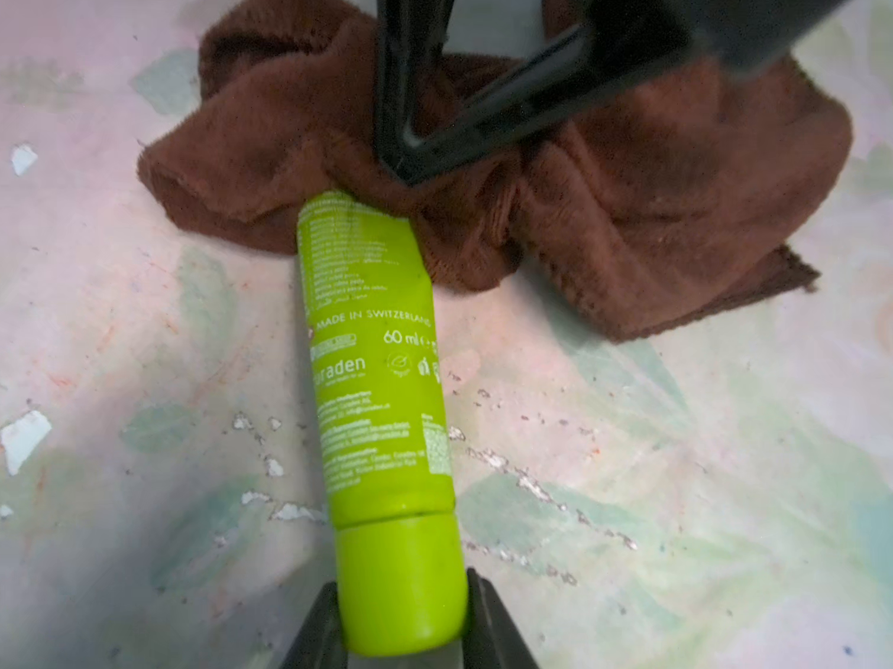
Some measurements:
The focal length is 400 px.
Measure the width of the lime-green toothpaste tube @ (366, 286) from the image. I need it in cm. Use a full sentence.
The real width of the lime-green toothpaste tube @ (366, 286) is roughly 3 centimetres.

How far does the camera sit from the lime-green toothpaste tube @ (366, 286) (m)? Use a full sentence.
Along the camera's viewing axis, the lime-green toothpaste tube @ (366, 286) is 0.10 metres out.

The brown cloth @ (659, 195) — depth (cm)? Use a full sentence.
The distance between the lens and the brown cloth @ (659, 195) is 11 centimetres.

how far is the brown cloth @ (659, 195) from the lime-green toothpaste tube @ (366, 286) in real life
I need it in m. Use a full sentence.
The real-world distance between the lime-green toothpaste tube @ (366, 286) and the brown cloth @ (659, 195) is approximately 0.09 metres.

